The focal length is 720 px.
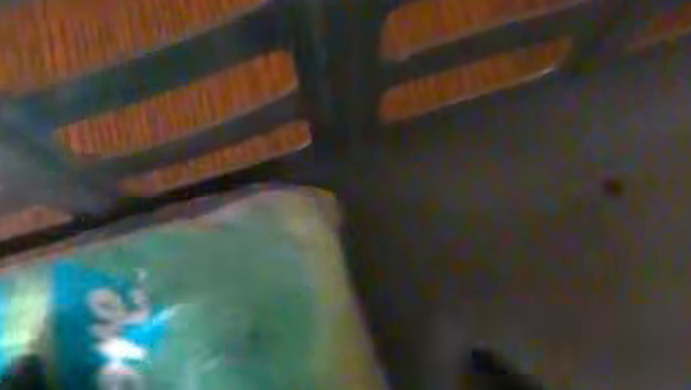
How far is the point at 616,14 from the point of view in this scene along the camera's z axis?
0.09 metres

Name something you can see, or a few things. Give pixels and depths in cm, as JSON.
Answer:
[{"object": "glossy teal-and-white soft packet", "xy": [147, 355], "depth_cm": 8.7}]

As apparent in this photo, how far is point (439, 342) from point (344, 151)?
35mm

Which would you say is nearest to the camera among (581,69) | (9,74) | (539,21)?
(9,74)

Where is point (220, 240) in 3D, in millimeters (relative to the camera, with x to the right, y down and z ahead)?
(-16, 6, 89)

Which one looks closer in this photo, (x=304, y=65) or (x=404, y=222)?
(x=304, y=65)

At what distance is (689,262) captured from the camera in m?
0.13

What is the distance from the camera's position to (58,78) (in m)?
0.06

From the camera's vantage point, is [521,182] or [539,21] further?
[521,182]

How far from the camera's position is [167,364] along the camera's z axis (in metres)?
0.09

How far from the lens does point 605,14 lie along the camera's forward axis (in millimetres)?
91

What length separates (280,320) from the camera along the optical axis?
3.43 inches

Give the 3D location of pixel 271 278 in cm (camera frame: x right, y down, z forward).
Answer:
(-0.9, 1.0, 8.8)

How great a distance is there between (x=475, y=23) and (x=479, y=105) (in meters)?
0.03

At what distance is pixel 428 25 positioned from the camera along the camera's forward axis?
77 mm

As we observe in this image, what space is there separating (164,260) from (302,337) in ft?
0.06

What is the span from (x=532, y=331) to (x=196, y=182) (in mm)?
60

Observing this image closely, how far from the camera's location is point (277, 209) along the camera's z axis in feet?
0.29
